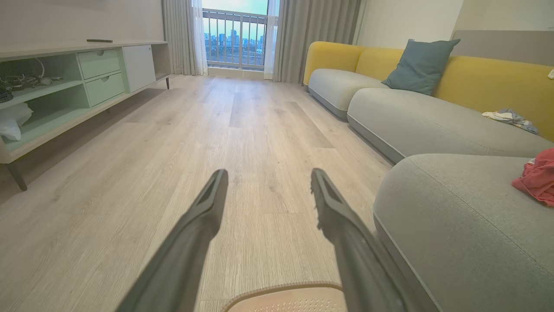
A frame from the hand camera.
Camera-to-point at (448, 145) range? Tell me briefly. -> Maybe 91 cm.
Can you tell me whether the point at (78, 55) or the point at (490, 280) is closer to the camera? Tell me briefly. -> It's the point at (490, 280).
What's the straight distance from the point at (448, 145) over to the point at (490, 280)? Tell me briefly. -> Straight line: 72 cm.
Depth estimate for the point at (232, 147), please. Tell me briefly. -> 131 cm.
